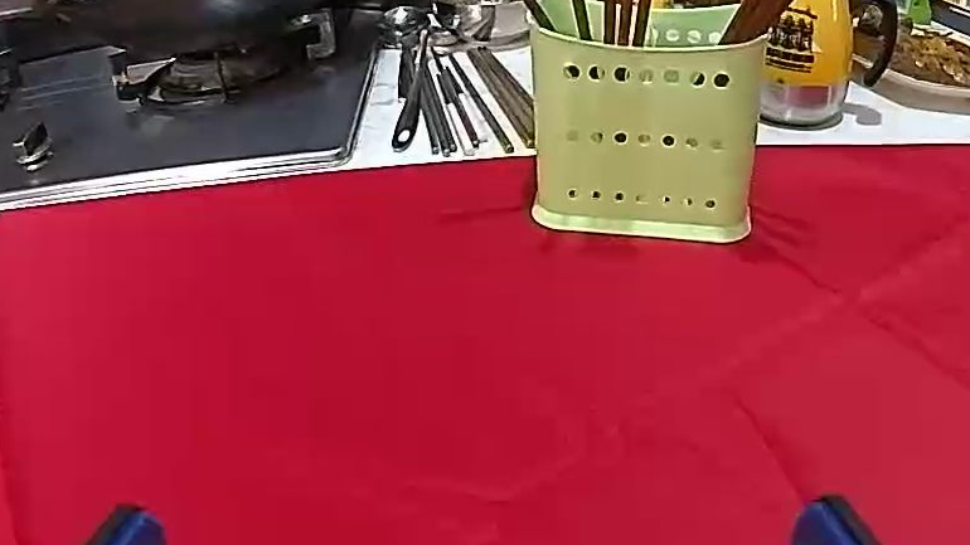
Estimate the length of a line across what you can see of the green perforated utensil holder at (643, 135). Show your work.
True size ~ 13.2 cm
Edges: (536, 110), (756, 127)
Size in the image = sqrt((756 - 536)**2 + (127 - 110)**2) = 221 px
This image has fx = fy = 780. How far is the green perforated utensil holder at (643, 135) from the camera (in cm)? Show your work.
Distance from the camera = focal length * true size / size in the image = 780 * 13.2 / 221 = 46.6 cm
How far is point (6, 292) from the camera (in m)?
0.48
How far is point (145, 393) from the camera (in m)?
0.39
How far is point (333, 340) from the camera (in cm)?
42.0
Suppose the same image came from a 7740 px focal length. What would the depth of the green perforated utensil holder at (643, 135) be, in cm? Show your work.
Distance from the camera = focal length * true size / size in the image = 7740 * 13.2 / 221 = 462.3 cm
